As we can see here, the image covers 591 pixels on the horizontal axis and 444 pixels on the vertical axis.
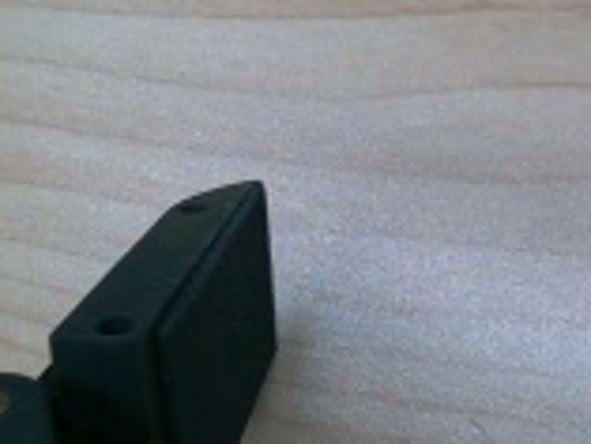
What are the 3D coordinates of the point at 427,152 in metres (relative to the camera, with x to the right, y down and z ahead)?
(0.019, -0.010, 0.118)

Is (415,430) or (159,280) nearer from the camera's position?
(159,280)

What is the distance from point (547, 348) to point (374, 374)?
0.073ft

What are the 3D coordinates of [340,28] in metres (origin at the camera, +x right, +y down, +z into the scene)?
(0.008, -0.031, 0.131)

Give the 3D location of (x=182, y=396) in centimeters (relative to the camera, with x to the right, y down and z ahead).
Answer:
(-0.9, 1.4, 7.0)

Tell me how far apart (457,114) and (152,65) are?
0.157ft

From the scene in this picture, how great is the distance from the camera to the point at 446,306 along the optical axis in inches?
4.17

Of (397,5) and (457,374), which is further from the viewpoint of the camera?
(397,5)

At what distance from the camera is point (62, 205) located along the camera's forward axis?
0.123 meters

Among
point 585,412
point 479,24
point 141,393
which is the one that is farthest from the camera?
point 479,24

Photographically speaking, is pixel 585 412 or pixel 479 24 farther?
pixel 479 24

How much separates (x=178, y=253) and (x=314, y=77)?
5.6 centimetres

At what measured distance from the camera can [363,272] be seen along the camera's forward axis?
110mm

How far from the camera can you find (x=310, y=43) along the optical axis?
0.130 m

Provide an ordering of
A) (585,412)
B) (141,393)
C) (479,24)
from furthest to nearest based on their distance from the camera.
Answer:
(479,24)
(585,412)
(141,393)

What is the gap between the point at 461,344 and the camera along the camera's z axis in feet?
0.339

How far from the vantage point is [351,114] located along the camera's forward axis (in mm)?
123

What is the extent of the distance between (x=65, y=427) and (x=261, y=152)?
0.199ft

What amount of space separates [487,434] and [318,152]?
4.7 centimetres

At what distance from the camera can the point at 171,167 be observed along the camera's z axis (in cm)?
12.3

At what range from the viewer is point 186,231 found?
84 mm

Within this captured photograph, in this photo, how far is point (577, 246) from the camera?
10.7cm

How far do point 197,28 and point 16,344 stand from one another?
2.16 inches
